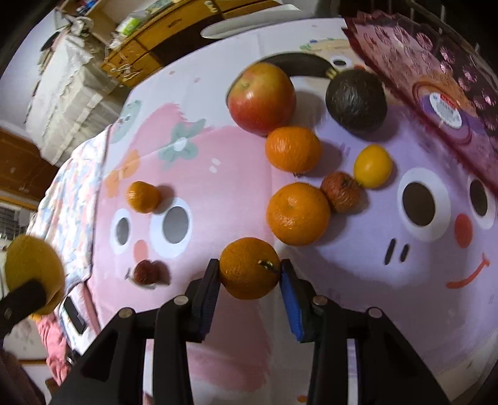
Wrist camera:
Q: Estimate the distance between the camera and the wrinkled brownish fruit at (341, 192). No need to be exact.
A: About 12 cm
Q: Tell me which of the dark avocado at (356, 101) and the red apple at (262, 98) is more distant from the lens.
A: The red apple
Q: How far apart are the wrinkled brownish fruit at (341, 192) and the small yellow citrus at (372, 166) in real space, point to point? No need to be exact.
A: About 3 cm
Q: Where along the depth axis is the small yellow citrus at (372, 166), counting from the camera? No need to be exact.
A: About 12 cm
Q: Let's figure out how wide the stemmed mandarin at (249, 268) is. No need to be exact.
A: About 4 cm
